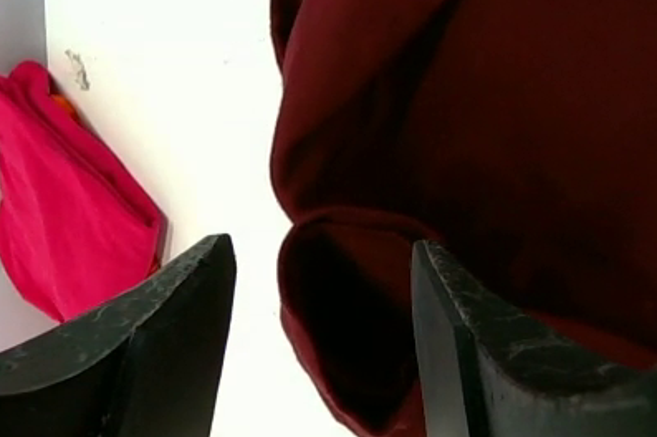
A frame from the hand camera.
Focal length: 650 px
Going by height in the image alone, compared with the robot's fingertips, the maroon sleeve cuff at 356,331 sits lower.
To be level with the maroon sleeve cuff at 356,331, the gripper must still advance 1.3 cm.
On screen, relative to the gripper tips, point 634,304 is lower.
